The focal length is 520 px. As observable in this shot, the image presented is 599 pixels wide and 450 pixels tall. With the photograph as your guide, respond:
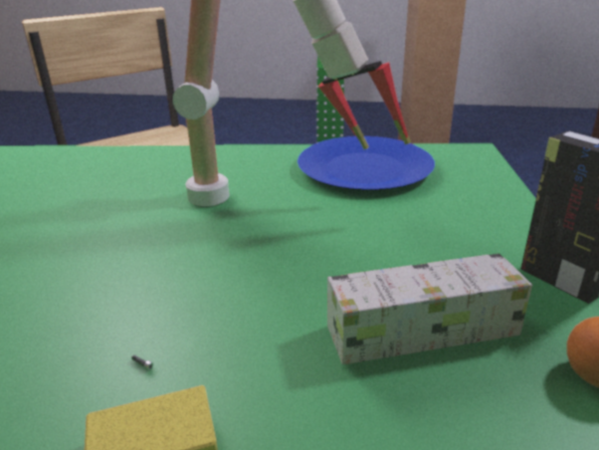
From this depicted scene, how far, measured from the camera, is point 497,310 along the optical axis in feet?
1.803

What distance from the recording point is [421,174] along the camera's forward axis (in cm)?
92.1

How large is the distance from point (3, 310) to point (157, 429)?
325 mm

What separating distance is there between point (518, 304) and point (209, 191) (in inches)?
19.83

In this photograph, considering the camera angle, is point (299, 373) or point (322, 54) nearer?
point (299, 373)

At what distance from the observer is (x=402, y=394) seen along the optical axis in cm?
50.6

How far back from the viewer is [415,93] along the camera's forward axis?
2356 millimetres

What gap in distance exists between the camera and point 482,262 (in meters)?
0.580

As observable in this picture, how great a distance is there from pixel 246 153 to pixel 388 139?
297 mm

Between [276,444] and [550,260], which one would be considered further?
[550,260]

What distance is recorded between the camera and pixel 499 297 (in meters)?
0.541

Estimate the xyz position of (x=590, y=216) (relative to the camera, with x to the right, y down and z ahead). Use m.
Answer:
(0.329, -0.010, 0.585)

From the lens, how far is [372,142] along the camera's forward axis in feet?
3.520

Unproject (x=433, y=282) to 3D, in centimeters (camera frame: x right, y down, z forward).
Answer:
(14.2, 6.1, 54.9)

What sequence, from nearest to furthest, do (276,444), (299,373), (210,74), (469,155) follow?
(276,444)
(299,373)
(210,74)
(469,155)

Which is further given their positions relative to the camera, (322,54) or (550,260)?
(322,54)

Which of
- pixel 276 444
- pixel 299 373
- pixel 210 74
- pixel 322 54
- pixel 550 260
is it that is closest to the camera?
pixel 276 444

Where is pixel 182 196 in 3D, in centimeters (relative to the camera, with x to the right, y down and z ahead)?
(-20.5, -5.0, 90.3)

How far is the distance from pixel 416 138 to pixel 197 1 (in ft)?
6.180

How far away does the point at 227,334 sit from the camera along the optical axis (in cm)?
58.9

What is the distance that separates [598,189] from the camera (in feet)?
1.863

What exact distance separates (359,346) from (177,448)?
20.6 centimetres

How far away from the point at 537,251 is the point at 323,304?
0.920 ft
